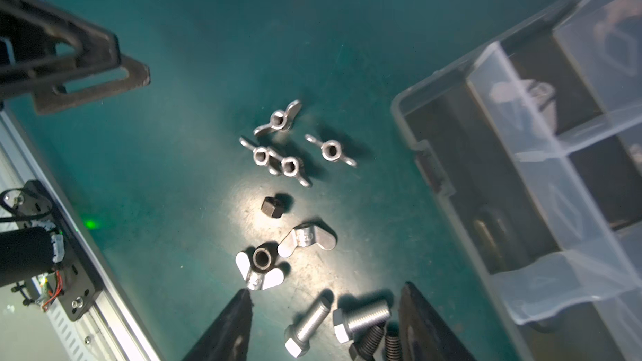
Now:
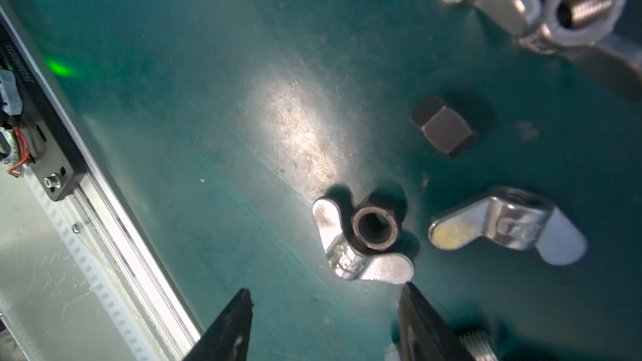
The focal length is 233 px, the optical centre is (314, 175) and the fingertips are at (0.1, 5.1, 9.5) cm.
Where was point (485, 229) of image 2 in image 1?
[294, 242]
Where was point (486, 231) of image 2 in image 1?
[295, 243]
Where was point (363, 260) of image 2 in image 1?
[260, 276]
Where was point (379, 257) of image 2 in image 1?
[267, 272]
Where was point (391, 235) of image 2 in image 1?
[269, 259]
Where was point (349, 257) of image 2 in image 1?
[254, 277]
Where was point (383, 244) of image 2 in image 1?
[267, 265]
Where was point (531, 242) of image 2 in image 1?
[311, 241]
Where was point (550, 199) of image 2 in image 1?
[313, 223]
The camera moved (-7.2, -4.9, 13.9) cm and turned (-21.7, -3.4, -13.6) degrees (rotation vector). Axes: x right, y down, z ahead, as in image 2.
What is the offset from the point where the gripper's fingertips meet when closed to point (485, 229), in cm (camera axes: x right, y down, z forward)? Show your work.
In image 1: (294, 242)
Lens distortion: small
Corrected for the turn = (294, 242) rotated by (21.7, 3.4, 13.6) degrees = (304, 148)
Shift in x = 304 - 485 = -181 px
Pixels from centre = 304 - 314 = -10 px
Depth = (focal length · move right - pixels from centre · move ahead) / shift = (233 · (-7.2) - (-10) · 13.9) / (-181) = (-1677.6 - (-139)) / (-181) = -1538.6 / (-181) = 8.5 cm
Right of the camera ≈ 6.3 cm
Down from the camera ≈ 1.8 cm
From the fingertips = (right, down, depth) - fingertips = (6.3, 1.8, 8.5) - (0.1, 5.1, 9.5) = (6.2, -3.3, -1.0) cm
If I closed now, would that point be between the fingertips? no
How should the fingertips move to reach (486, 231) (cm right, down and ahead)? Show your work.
In image 1: (295, 243)
Lens distortion: small
Corrected for the turn = (295, 243) rotated by (21.7, 3.4, 13.6) degrees = (305, 149)
Shift in x = 305 - 486 = -181 px
Pixels from centre = 305 - 314 = -9 px
Depth = (focal length · move right - pixels from centre · move ahead) / shift = (233 · (-7.2) - (-9) · 13.9) / (-181) = (-1677.6 - (-125.1)) / (-181) = -1552.5 / (-181) = 8.6 cm
Right of the camera ≈ 6.4 cm
Down from the camera ≈ 1.9 cm
From the fingertips = (right, down, depth) - fingertips = (6.4, 1.9, 8.6) - (0.1, 5.1, 9.5) = (6.3, -3.2, -0.9) cm
If I closed now, would that point be between the fingertips? no
